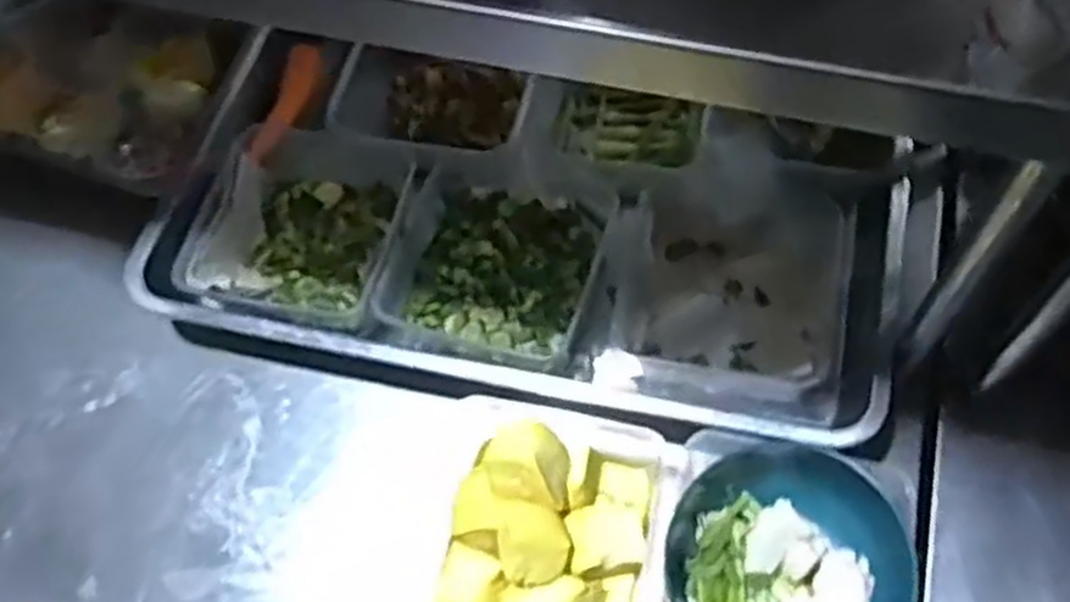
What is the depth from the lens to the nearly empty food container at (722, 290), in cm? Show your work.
Edges: (724, 133), (724, 409)
Real span across the line of sight: about 22.8 cm
Span in the image = 409 - 133 = 276 px
Focal length: about 900 px
Distance from the camera = focal length * real span / span in the image = 900 * 22.8 / 276 = 74.3 cm
